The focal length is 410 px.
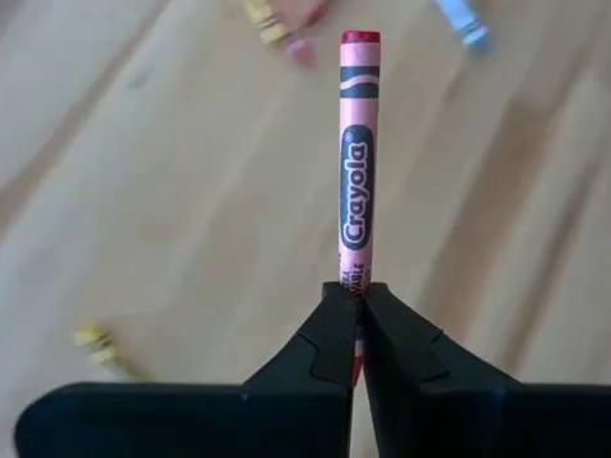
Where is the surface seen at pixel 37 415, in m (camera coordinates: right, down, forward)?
(-0.022, 0.015, 0.034)

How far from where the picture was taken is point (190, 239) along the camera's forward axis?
0.238 meters

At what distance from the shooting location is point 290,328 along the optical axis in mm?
244

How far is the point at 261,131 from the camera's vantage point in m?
0.252

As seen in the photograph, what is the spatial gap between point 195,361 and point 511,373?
0.202 m

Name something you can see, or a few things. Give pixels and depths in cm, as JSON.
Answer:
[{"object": "crayon", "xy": [355, 191], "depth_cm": 9.4}]

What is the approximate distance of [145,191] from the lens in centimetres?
23.7

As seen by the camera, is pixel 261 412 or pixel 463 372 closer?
pixel 261 412

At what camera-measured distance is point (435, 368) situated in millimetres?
61

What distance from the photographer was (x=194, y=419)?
0.034m

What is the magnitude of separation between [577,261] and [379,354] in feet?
0.896

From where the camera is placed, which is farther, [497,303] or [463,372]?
[497,303]

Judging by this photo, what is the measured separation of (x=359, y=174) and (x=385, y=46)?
215mm

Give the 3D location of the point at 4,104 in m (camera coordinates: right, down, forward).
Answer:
(-0.163, -0.067, 0.228)

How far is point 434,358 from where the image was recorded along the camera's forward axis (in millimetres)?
64

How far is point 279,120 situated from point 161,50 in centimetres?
8.0

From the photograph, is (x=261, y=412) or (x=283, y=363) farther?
(x=283, y=363)

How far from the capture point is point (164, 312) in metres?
0.232
